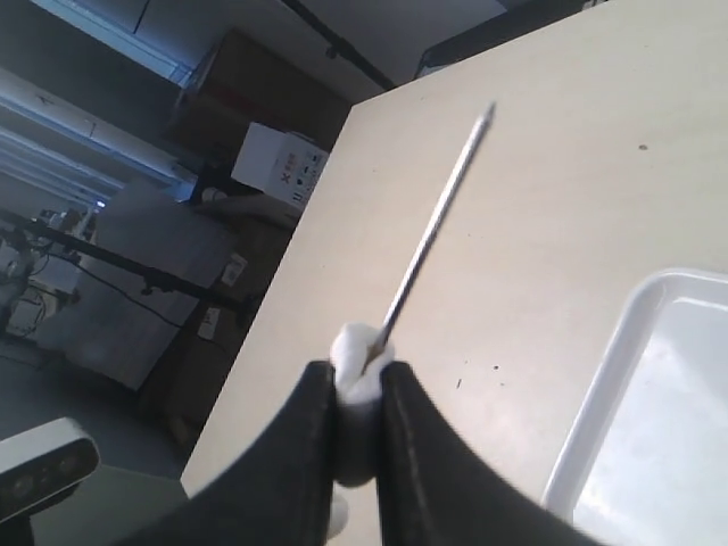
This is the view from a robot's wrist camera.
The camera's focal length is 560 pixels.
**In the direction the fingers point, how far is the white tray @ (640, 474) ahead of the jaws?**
158 mm.

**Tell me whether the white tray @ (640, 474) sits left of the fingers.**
No.

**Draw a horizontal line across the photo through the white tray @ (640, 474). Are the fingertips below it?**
No.

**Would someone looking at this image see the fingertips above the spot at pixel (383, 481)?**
Yes.

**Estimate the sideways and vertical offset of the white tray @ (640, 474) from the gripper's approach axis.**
164 mm right, 165 mm down.

